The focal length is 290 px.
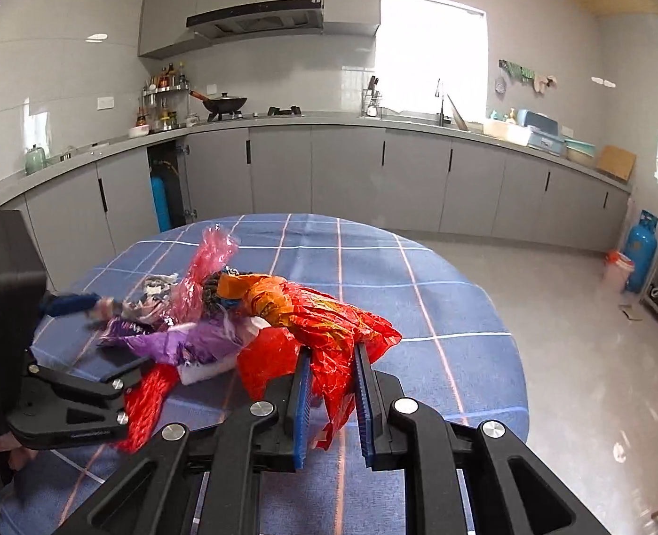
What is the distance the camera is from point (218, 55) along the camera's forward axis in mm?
1762

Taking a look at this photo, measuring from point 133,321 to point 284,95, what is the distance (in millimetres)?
2211

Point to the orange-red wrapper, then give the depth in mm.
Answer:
(326, 320), 117 mm

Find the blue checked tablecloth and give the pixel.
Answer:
(450, 300)

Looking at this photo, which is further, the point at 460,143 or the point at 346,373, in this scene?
the point at 460,143

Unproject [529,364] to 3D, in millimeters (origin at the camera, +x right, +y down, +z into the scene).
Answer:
(882, 413, 998)

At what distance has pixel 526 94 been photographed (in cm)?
178.0

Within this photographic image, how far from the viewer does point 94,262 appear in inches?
36.39

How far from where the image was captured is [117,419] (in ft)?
0.407

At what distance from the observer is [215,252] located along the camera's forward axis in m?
0.259

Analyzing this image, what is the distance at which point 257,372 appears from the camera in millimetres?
174

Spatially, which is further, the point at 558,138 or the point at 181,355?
the point at 558,138

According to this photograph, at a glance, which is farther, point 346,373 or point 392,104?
point 392,104

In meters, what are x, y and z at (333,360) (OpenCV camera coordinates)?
(0.002, 0.036, 0.108)

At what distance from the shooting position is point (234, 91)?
1.916 meters

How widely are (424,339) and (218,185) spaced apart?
1810 millimetres

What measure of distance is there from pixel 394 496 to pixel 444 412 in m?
0.077

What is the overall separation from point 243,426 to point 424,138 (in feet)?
6.030

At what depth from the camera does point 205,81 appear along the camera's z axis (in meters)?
1.858
